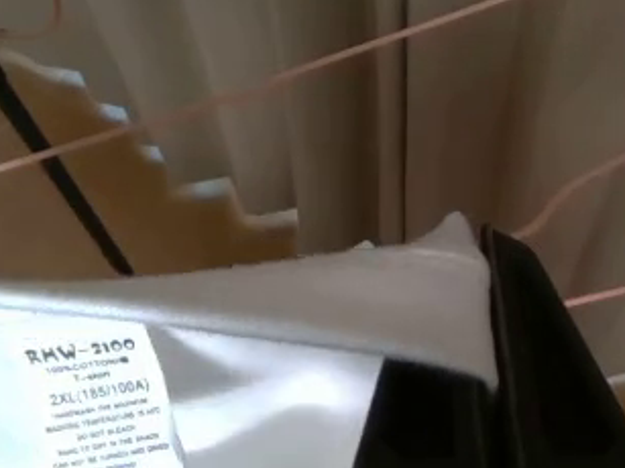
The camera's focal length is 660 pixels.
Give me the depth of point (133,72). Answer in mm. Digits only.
1345
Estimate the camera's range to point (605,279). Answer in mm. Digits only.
1016
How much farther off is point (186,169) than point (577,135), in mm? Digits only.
732
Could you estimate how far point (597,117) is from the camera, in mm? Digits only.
802
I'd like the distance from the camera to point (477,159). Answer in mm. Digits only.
1000
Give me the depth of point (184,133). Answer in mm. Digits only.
1466
